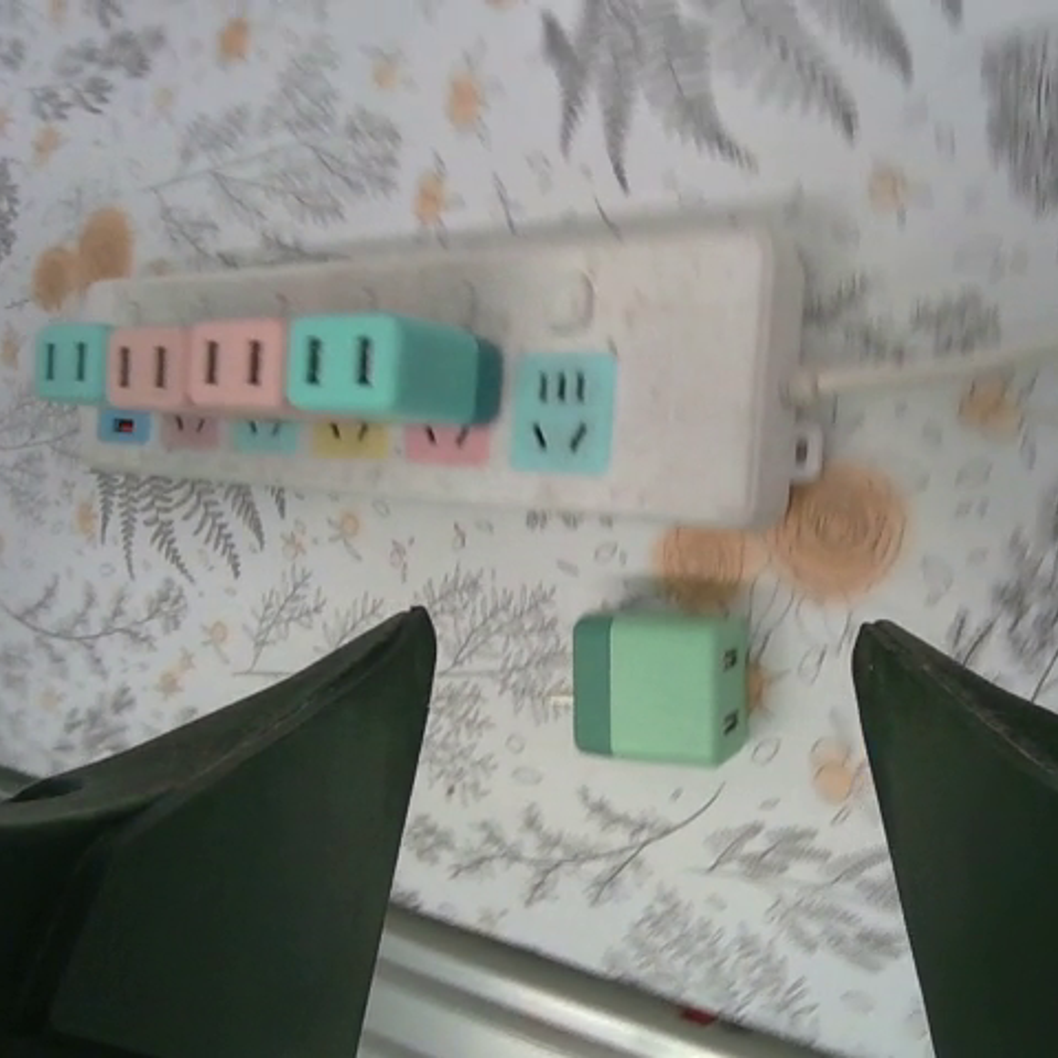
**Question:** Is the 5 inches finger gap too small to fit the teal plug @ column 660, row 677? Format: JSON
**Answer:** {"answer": false}

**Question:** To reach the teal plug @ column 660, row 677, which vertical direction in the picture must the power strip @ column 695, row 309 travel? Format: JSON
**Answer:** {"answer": "down"}

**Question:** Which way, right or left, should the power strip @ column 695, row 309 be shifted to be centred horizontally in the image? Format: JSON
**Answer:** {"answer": "left"}

